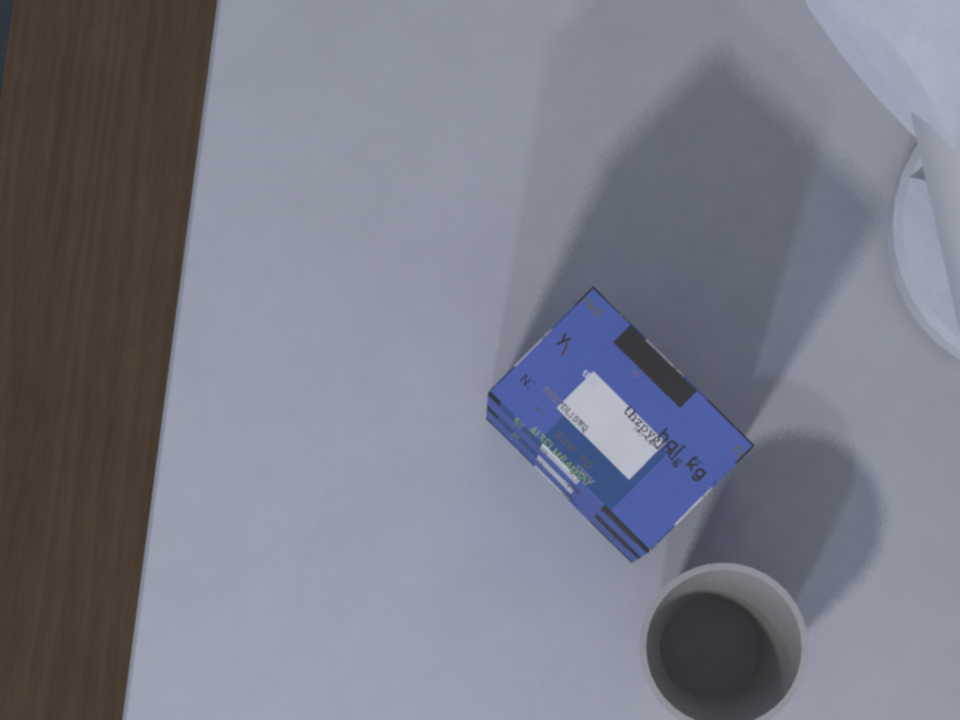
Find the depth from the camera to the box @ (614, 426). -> It's 5.4 ft away.
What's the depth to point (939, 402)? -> 6.0 ft from the camera.
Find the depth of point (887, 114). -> Depth: 6.1 ft.
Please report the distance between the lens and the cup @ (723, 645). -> 6.0 ft or so.
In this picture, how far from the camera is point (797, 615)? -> Depth: 5.6 ft.
